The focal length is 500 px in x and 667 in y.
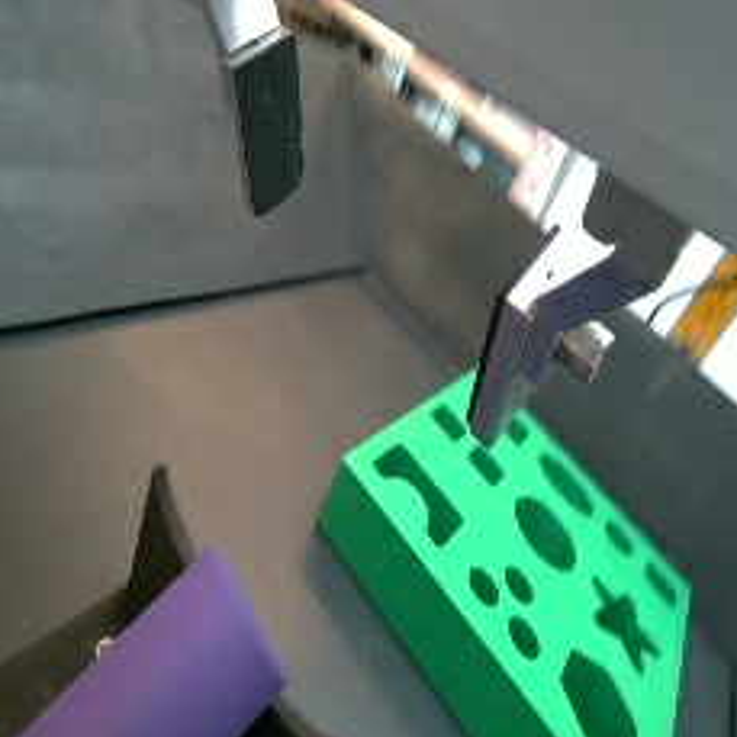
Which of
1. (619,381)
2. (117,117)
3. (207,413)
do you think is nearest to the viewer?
(207,413)

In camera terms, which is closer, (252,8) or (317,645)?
(252,8)

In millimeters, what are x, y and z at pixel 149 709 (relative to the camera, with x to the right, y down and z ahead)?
(-71, 83, 156)

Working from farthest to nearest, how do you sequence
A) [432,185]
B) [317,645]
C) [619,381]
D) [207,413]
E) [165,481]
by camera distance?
[432,185], [619,381], [207,413], [317,645], [165,481]

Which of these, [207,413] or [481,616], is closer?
[481,616]

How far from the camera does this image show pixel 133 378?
354 millimetres

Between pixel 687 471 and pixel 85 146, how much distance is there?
22.47 inches

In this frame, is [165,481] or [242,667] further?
[165,481]

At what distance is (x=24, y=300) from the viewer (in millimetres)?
329

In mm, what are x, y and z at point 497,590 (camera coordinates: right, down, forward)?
(82, 106, 321)

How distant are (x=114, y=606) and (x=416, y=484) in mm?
205

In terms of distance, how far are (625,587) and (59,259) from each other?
0.459 metres

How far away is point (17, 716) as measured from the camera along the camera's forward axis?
0.201 meters

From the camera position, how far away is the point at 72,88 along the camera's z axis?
368 millimetres

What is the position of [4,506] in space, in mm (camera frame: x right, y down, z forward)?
(-194, 55, 257)

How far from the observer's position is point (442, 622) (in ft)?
0.993

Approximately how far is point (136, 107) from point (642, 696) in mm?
493

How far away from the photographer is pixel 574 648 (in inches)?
12.58

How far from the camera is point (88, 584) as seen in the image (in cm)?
25.4

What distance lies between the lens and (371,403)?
0.472 metres

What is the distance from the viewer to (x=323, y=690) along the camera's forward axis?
0.279 metres

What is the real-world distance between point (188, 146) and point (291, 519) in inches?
10.68

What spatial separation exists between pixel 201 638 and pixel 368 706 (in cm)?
15.5
